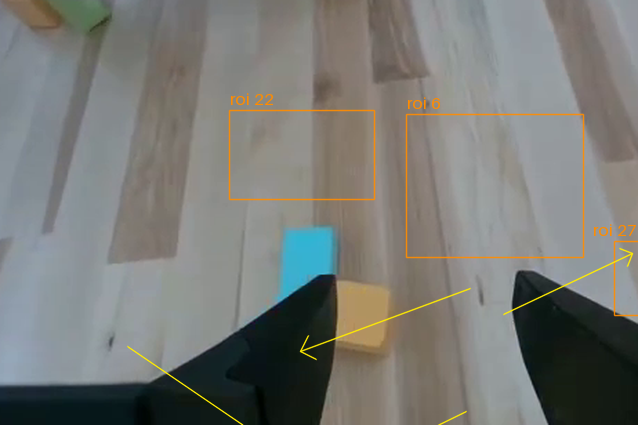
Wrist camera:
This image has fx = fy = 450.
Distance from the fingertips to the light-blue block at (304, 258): 149 mm.
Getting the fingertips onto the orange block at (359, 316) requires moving 22 mm left, 65 mm down and 89 mm forward.
